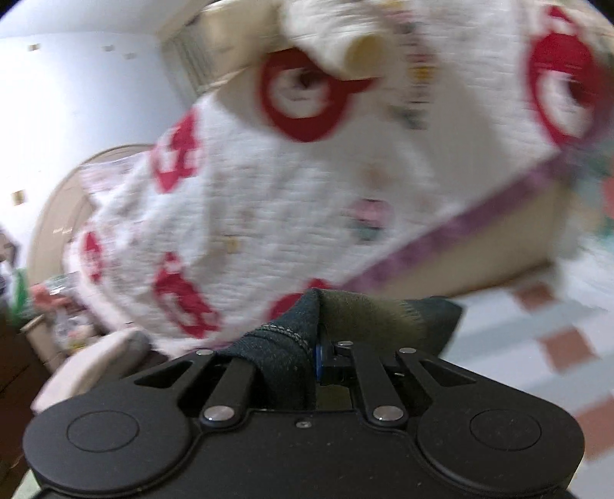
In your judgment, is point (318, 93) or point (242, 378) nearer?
point (242, 378)

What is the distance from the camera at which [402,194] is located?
423mm

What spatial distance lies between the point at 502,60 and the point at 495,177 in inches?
7.90

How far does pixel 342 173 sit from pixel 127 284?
68.7 centimetres

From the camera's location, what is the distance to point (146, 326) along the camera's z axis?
769 millimetres

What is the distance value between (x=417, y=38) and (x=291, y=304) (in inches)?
21.22

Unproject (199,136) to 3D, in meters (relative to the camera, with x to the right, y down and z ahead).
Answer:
(-0.210, -0.249, 0.502)

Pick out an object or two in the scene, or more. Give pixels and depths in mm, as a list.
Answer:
- sheet (441, 176): 387 mm
- purple frill (453, 232): 408 mm

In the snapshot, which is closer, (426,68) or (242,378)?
(242,378)

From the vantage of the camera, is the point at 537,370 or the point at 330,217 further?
the point at 330,217

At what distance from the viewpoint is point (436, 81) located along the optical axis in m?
0.333

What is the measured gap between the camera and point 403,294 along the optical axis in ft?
1.600

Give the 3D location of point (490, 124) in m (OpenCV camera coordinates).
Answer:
(0.281, -0.207, 0.327)

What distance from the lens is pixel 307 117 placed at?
422 millimetres

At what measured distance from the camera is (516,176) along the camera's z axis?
1.091 feet

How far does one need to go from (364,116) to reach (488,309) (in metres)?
0.370

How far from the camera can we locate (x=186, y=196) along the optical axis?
558 millimetres

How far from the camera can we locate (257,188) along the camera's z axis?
49.6 cm
